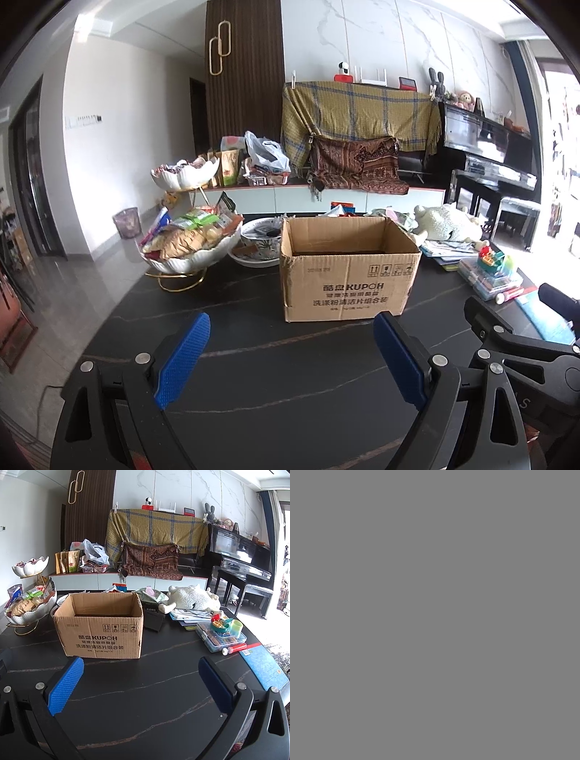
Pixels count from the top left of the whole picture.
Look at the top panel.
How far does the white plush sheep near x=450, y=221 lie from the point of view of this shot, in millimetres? I'd estimate 558mm.
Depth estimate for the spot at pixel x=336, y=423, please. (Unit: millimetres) Close to 239mm.
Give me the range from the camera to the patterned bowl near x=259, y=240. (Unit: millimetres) Depth: 570mm.
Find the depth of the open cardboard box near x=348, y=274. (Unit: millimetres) 350mm.
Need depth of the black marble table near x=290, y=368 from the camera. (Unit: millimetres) That's 328mm.
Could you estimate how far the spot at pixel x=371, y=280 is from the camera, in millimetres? It's about 354mm away.
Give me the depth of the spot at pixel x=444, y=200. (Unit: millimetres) About 1430mm from the camera.
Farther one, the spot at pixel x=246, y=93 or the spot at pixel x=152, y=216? The spot at pixel x=152, y=216 is farther.
